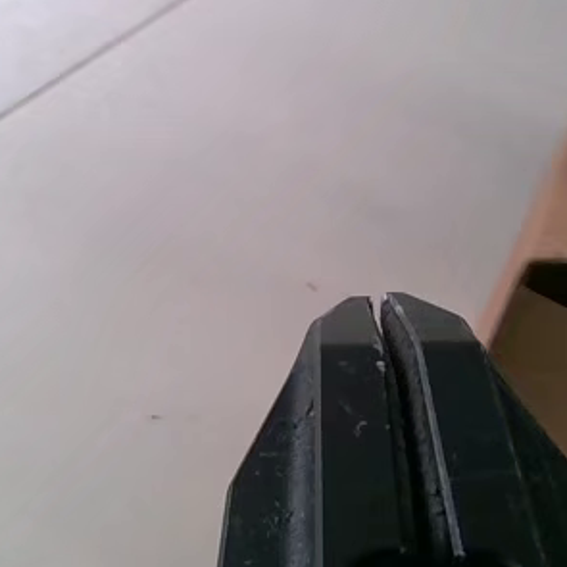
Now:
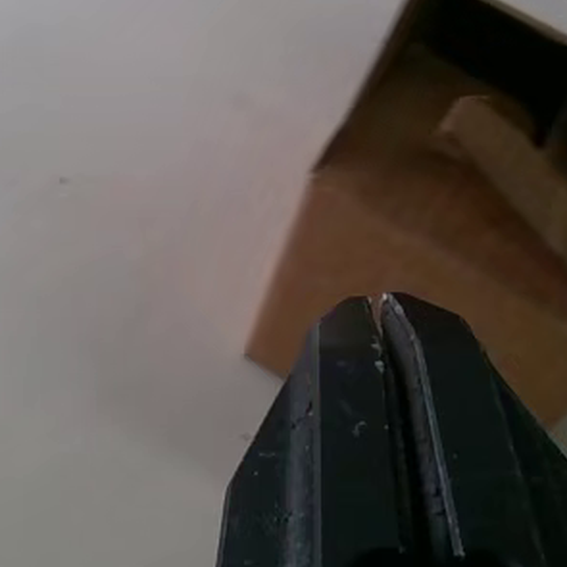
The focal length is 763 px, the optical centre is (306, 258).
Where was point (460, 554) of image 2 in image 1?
on the gripper
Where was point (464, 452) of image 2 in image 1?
on the gripper
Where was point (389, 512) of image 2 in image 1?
on the gripper
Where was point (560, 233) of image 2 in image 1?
moved
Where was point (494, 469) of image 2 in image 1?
on the gripper
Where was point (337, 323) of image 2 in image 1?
on the gripper
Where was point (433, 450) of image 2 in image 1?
on the gripper
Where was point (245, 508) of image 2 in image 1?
on the gripper
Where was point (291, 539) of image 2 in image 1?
on the gripper
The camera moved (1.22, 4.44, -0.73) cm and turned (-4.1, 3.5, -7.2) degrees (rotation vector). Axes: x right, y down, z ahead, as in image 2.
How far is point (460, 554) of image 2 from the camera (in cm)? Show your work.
In image 1: it moves with the camera, so can't triangulate
Depth by eye ~ 5.6 cm
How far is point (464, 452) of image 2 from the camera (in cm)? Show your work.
In image 1: it moves with the camera, so can't triangulate
Depth by eye ~ 6.3 cm
